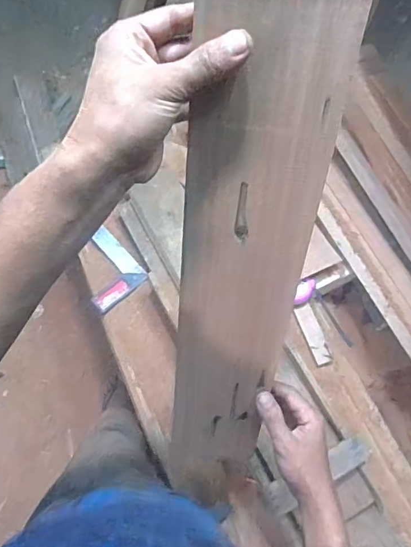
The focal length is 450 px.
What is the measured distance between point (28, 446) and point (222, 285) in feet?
4.184

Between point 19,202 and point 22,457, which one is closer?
point 19,202

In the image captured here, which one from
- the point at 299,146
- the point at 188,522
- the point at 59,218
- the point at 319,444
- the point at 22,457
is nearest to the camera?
the point at 59,218

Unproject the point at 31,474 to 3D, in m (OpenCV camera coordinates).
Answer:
(-0.535, 0.618, 1.399)

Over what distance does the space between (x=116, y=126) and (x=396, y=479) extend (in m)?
0.818

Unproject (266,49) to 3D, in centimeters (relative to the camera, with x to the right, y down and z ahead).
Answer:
(4.0, -14.8, 29.6)

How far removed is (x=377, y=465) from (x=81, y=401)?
0.987 meters

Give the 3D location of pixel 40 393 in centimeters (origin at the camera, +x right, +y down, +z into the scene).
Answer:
(-54.5, 39.7, 149.6)

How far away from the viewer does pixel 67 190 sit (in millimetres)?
293

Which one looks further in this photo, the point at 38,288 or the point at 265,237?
the point at 265,237

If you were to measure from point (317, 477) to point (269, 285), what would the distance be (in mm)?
237

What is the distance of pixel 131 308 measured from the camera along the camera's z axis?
93.5 cm

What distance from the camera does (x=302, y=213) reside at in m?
0.369

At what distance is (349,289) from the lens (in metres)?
1.052

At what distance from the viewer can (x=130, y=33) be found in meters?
0.297

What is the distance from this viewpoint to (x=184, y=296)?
0.435 meters

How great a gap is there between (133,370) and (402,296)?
21.50 inches

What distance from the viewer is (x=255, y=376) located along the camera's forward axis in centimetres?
49.8

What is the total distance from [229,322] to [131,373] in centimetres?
48.2

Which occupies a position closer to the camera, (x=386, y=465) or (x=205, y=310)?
(x=205, y=310)

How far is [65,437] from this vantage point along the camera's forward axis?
56.93 inches

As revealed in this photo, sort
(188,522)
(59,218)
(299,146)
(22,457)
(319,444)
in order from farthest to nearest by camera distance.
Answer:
(22,457) > (319,444) > (188,522) > (299,146) > (59,218)

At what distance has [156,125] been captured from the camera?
0.288 meters
